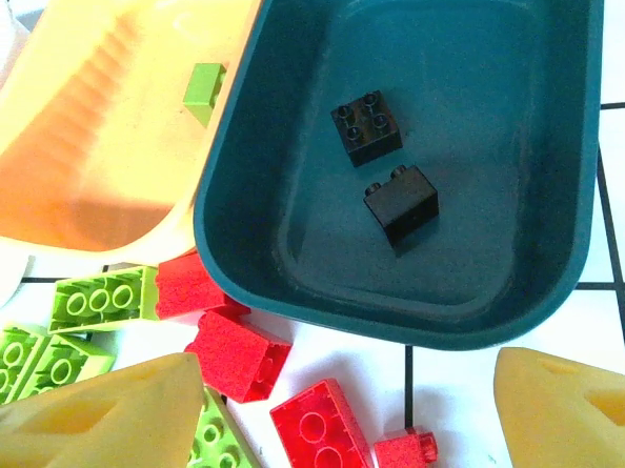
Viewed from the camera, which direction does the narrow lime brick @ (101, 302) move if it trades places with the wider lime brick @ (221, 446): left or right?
Right

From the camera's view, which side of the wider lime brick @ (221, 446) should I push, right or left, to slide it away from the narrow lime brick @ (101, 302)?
Left

